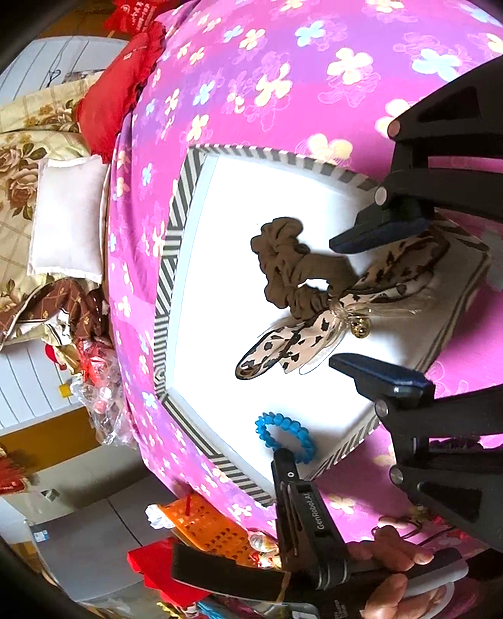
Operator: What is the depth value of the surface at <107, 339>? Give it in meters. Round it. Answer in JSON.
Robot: {"estimate_m": 0.67}
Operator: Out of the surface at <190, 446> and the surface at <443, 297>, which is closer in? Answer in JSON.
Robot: {"estimate": "surface at <443, 297>"}
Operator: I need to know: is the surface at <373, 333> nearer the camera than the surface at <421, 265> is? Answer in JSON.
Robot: {"estimate": false}
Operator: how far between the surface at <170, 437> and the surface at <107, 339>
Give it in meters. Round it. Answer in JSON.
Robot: {"estimate_m": 0.46}
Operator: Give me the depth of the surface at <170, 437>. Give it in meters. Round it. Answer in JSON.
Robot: {"estimate_m": 0.43}
